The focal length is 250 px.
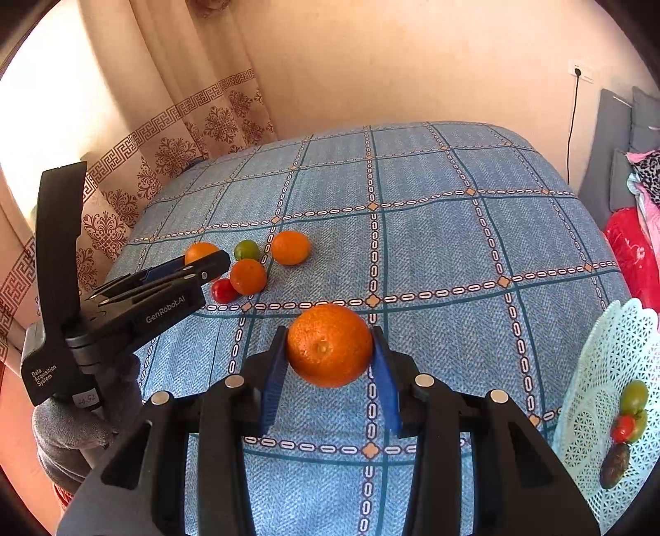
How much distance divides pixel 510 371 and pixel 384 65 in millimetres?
1086

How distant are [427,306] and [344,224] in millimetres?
139

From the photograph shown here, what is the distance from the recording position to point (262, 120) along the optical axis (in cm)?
97.2

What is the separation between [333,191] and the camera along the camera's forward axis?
332 millimetres

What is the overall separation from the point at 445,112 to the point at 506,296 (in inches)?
40.71

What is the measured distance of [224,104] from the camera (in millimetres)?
634

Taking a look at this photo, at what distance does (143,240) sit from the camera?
38.1cm

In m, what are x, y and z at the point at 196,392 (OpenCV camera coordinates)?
(-0.127, 0.119, 0.202)

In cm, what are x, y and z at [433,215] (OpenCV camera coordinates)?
(11.9, -6.2, 26.2)

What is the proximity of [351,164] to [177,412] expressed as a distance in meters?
0.381

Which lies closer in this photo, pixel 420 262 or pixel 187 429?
pixel 187 429

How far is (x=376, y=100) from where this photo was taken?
0.884 m

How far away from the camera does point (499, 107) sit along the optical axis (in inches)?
29.33

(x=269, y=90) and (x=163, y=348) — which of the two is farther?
(x=269, y=90)

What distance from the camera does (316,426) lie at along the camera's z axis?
0.552ft

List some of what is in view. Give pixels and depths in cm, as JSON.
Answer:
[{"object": "green fruit", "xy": [246, 250], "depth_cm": 27.4}, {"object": "small red fruit", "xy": [224, 291], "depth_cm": 24.8}]

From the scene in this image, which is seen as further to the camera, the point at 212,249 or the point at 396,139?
the point at 396,139

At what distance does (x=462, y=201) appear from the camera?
0.263 metres
